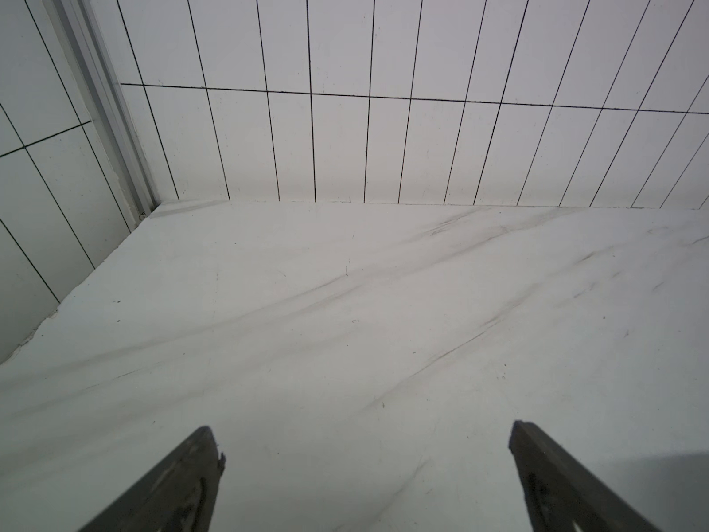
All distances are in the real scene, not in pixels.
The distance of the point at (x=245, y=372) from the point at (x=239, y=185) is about 31 centimetres.
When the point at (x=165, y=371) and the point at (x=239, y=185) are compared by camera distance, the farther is the point at (x=239, y=185).
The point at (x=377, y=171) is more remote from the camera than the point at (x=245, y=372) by 23 centimetres.
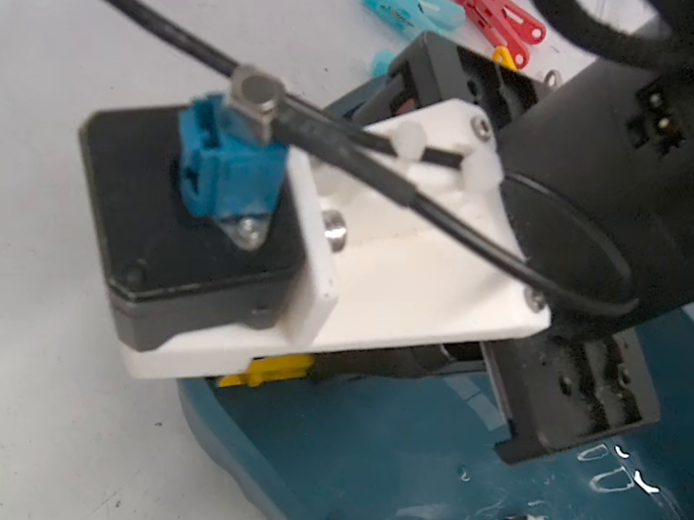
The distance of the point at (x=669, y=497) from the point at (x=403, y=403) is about 13 centimetres.
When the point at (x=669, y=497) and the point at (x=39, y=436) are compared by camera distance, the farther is the point at (x=669, y=497).
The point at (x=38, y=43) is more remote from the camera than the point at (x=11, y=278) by 4 centimetres.
